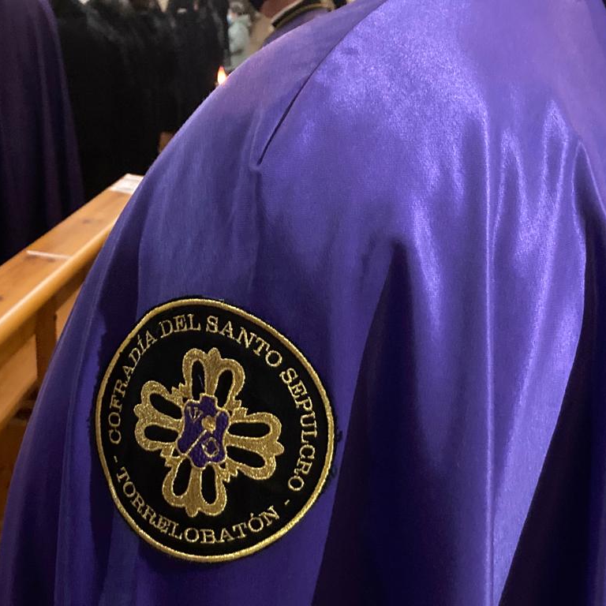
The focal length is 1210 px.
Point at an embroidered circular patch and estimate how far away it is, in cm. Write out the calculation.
Location: (211, 430)
Opposite edges: (182, 299), (241, 556)
Size in pixels = sqrt((241 - 182)**2 + (556 - 299)**2) = 264 px
Physical size ~ 15.6 cm
Depth = focal length * physical size / size in pixels = 1210 * 15.6 / 264 = 71.5 cm
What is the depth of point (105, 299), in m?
0.762
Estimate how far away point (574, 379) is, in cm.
73.8
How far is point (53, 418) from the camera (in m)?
0.808
